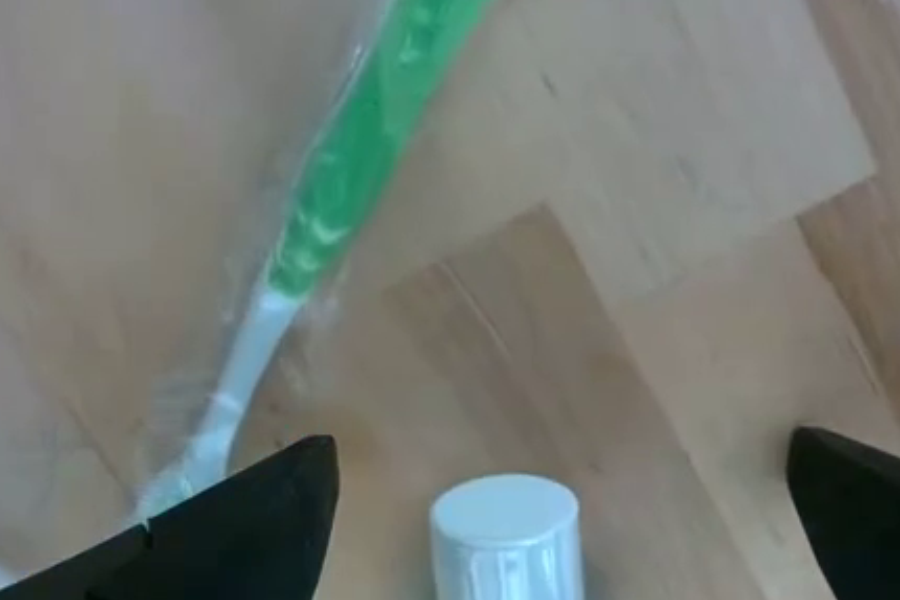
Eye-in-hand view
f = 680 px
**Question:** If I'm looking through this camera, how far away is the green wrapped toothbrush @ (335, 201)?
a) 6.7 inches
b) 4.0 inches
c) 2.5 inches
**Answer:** b

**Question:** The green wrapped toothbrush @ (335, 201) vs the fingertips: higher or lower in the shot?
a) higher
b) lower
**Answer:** a

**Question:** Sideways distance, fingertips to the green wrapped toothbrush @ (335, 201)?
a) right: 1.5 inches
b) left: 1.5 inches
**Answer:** b

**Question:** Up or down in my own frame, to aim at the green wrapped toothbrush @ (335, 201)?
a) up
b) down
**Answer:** a

